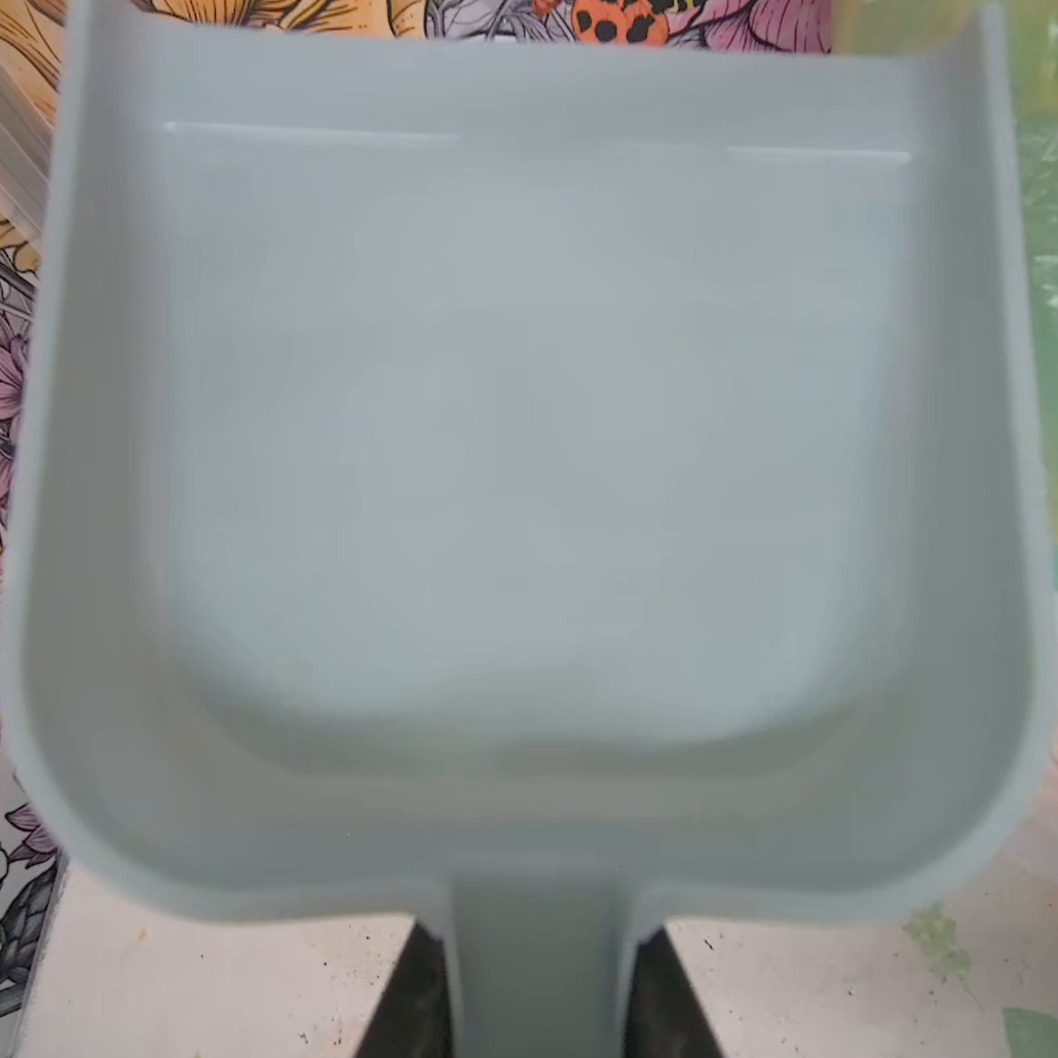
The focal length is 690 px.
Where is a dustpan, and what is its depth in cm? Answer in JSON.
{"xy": [524, 616], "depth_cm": 10.2}
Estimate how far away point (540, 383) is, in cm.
10.5
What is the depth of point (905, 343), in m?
0.104
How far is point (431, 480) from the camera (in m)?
0.104
